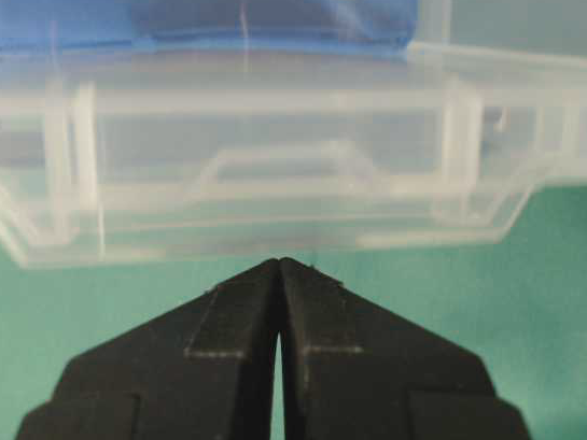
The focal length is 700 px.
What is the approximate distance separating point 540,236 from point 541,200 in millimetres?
17

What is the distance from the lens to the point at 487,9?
27.8 cm

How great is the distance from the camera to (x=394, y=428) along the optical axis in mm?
76

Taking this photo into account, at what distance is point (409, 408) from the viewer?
0.079 meters

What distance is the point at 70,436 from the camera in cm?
7.2

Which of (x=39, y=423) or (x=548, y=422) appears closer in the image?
(x=39, y=423)

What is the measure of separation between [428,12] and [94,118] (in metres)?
0.185

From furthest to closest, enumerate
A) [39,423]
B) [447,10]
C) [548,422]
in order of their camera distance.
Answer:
[548,422], [447,10], [39,423]

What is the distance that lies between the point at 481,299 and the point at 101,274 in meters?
0.169

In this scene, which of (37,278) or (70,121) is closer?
(70,121)

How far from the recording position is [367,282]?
309 millimetres

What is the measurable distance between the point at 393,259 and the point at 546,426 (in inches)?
4.86

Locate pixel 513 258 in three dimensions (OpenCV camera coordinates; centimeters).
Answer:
(9.9, 1.8, 31.8)

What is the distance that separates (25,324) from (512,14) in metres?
0.232

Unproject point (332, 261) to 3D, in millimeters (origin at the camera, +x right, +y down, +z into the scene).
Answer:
(17, 18, 302)

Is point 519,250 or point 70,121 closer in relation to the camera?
point 70,121

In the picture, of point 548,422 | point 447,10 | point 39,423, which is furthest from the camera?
point 548,422

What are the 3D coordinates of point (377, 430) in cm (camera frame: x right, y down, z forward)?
(0.9, 2.3, 7.5)

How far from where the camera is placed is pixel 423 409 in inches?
3.11

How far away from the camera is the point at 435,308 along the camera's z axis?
0.318m

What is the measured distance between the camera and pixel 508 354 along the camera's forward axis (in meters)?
0.331

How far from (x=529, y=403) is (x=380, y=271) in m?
0.107

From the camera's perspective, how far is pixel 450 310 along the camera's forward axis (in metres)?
0.320
